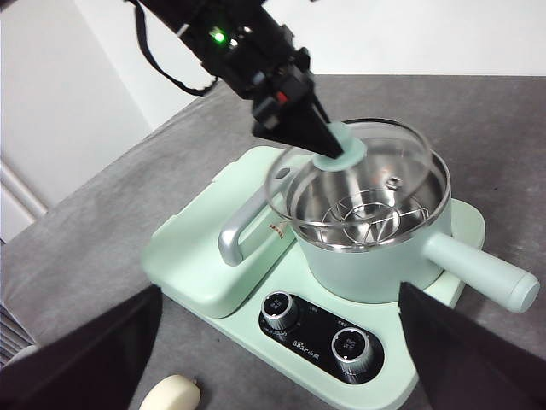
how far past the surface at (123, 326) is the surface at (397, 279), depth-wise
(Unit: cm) 24.9 centimetres behind.
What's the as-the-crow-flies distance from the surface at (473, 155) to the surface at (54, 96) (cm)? Best guess: 136.8 centimetres.
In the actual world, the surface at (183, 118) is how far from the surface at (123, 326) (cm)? I'd say 95.6 centimetres.
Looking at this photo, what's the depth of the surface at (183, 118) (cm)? The surface at (183, 118) sits about 99.5 centimetres away.
